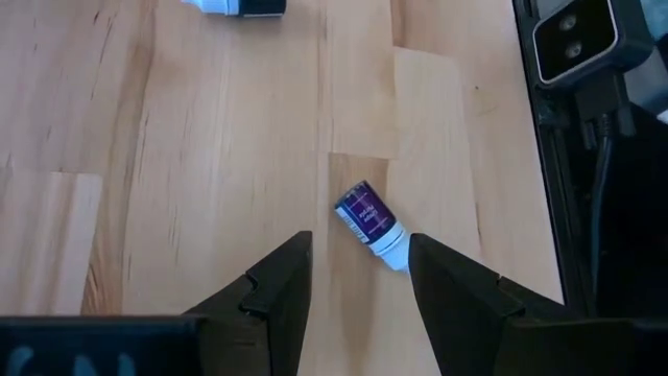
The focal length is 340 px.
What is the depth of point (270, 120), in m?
0.160
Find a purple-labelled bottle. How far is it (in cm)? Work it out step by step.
Pixel: (367, 221)
Edge pixels: (364, 243), (395, 218)
Size in pixels = sqrt((395 - 364)^2 + (243 - 218)^2) = 40 px
Actual size: about 1.7 cm
Depth = focal length * actual size / size in pixels = 340 * 1.7 / 40 = 14.4 cm
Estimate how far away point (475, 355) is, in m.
0.068
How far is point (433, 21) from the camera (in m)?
0.204
